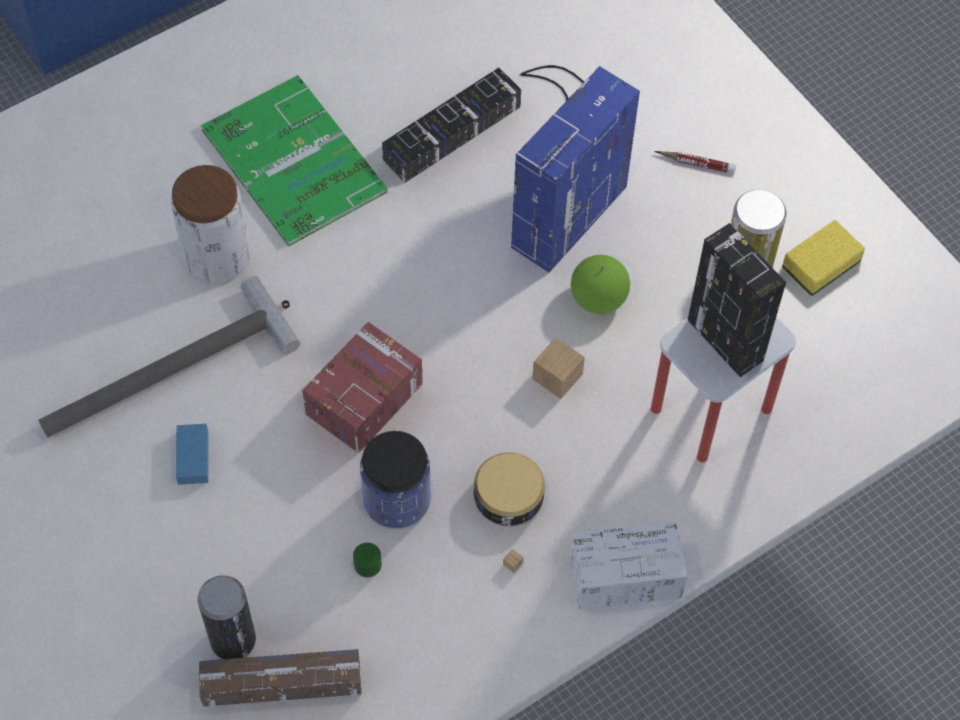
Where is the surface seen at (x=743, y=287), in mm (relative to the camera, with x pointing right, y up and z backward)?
(285, 79, -2074)

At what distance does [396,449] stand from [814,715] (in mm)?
1059

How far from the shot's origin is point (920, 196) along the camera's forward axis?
344.1 cm

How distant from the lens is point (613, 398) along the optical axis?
238.1cm

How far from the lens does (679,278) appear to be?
2.47 meters

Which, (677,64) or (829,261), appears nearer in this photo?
(829,261)

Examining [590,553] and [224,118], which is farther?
[224,118]

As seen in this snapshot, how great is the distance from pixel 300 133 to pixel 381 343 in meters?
0.38

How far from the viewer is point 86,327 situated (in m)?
2.42

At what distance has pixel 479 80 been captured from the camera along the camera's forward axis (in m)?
2.57

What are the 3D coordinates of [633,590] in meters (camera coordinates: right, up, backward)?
(0.177, -0.266, -2.212)

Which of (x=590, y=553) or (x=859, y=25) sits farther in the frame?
(x=859, y=25)

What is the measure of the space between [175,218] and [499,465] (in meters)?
0.50

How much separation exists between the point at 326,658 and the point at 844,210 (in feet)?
3.01

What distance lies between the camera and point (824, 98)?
3546mm

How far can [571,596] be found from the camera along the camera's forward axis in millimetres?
2250

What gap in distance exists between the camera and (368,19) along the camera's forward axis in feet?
8.77
